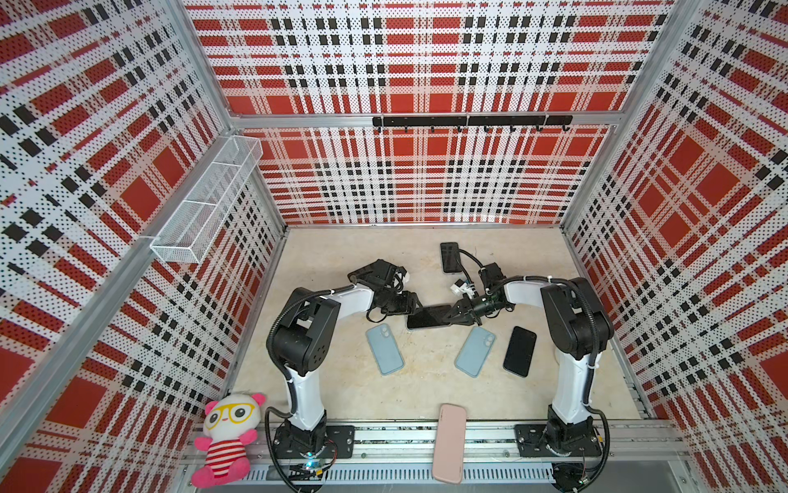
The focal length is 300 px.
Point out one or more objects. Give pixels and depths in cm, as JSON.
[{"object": "black phone", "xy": [519, 351], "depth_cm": 89.8}, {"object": "black hook rail", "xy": [431, 121], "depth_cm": 88.3}, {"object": "pink phone case", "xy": [450, 444], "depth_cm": 72.9}, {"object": "white wire basket", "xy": [187, 237], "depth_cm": 69.4}, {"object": "pink plush toy", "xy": [230, 422], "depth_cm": 71.9}]
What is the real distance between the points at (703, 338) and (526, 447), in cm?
47.9
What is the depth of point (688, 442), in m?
0.732
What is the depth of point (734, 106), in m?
0.620
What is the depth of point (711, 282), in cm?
67.1
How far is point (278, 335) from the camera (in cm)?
52.1
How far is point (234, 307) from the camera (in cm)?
95.7
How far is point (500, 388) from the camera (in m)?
0.837
